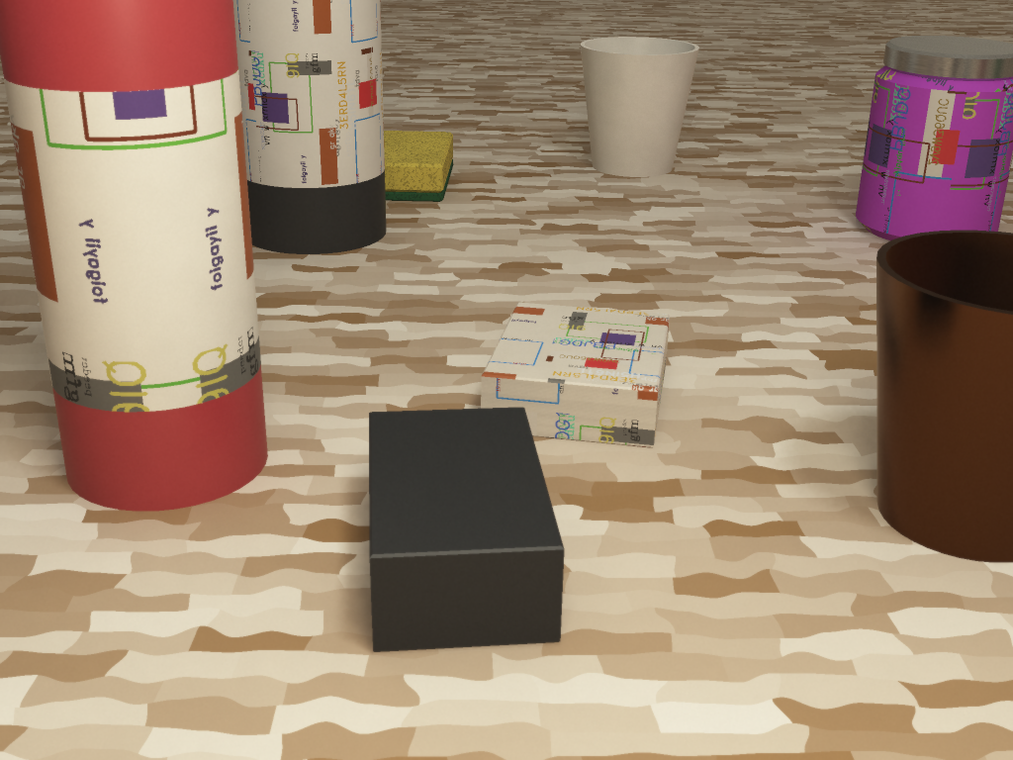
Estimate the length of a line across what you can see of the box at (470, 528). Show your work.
True size ≈ 5.6 cm
Opposite edges: (369, 532), (557, 525)
Size in the image = √((557 - 369)² + (532 - 525)²) = 188 px
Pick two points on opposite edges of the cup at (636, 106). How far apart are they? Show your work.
True size ≈ 7.1 cm
Opposite edges: (587, 106), (685, 106)
Size in the image = 685 - 587 = 98 px
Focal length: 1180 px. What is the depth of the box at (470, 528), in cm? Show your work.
Distance = focal length × true size / size in the image = 1180 × 5.6 / 188 = 35.1 cm
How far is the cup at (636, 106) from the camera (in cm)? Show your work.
Distance = focal length × true size / size in the image = 1180 × 7.1 / 98 = 85.5 cm
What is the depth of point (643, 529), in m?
0.42
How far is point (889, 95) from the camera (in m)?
0.71
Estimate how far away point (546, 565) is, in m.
0.35
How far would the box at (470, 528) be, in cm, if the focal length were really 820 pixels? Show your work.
Distance = focal length × true size / size in the image = 820 × 5.6 / 188 = 24.4 cm
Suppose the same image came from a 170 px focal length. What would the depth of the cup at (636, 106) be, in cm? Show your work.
Distance = focal length × true size / size in the image = 170 × 7.1 / 98 = 12.3 cm
